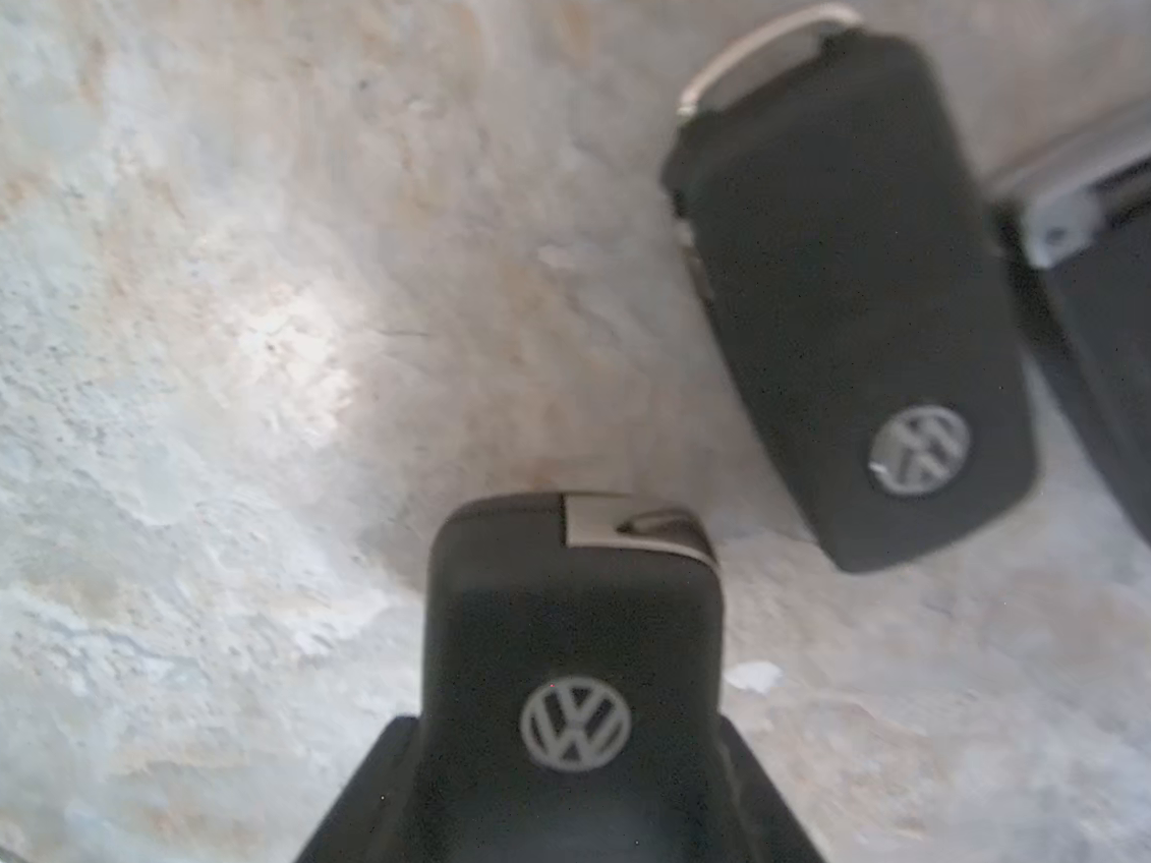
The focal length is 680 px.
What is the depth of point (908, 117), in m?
0.074
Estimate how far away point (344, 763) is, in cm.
11.9
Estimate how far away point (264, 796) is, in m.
0.120
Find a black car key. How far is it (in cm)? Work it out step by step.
Location: (846, 263)
Endpoints: (757, 29), (953, 539)
Span in pixels = sqrt((953 - 757)^2 + (539 - 29)^2) = 546 px
Actual span: about 6.6 cm
Depth = focal length * actual span / span in pixels = 680 * 6.6 / 546 = 8.2 cm
